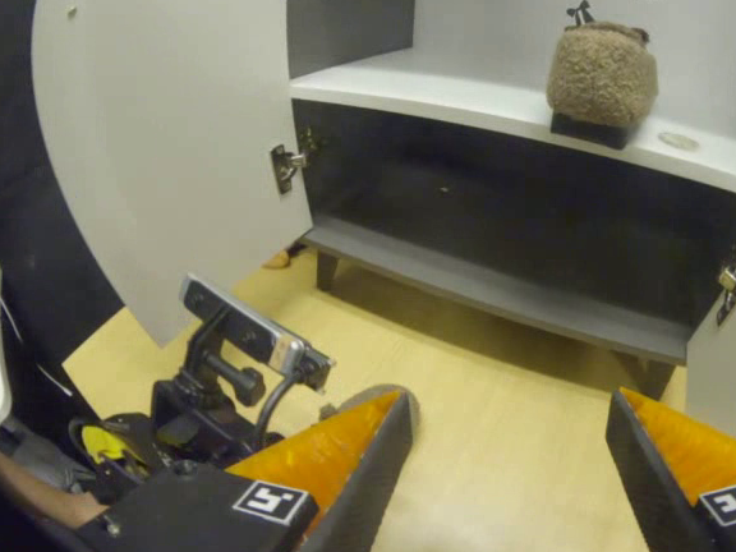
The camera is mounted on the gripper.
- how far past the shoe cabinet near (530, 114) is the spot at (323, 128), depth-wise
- Roughly 0.194 m farther from the camera.
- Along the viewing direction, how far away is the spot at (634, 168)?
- I'd estimate 0.436 m.
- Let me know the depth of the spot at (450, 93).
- 0.322 m from the camera.
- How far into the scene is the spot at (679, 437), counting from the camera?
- The camera is 0.086 m from the spot at (679, 437).
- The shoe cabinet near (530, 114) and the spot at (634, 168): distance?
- Best guess: 0.279 m.
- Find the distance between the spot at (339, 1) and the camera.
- 0.386 m, roughly.
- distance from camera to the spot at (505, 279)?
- The spot at (505, 279) sits about 0.397 m away.
